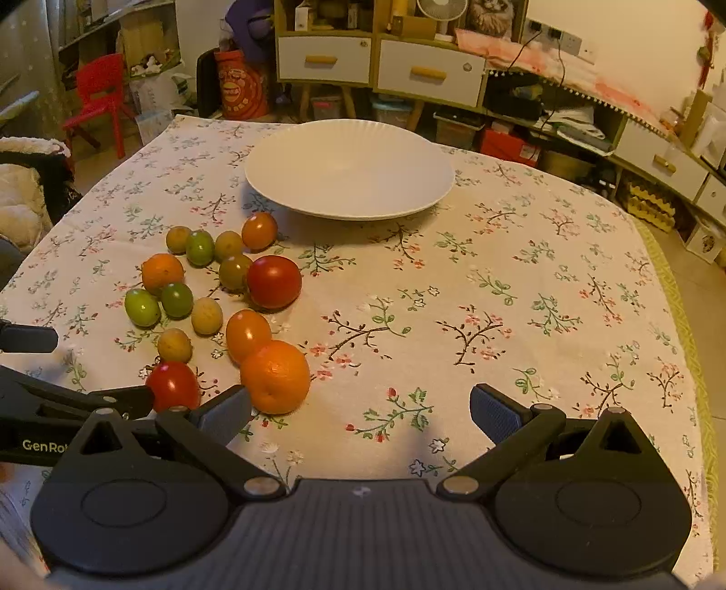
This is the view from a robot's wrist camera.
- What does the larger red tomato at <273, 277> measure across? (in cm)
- Maybe 3.9 centimeters.
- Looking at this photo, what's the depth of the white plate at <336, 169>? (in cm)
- The white plate at <336, 169> sits about 35.8 centimeters away.
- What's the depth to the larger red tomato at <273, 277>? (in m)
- Looks like 0.228 meters.
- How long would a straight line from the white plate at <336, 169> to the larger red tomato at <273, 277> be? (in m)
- ~0.192 meters
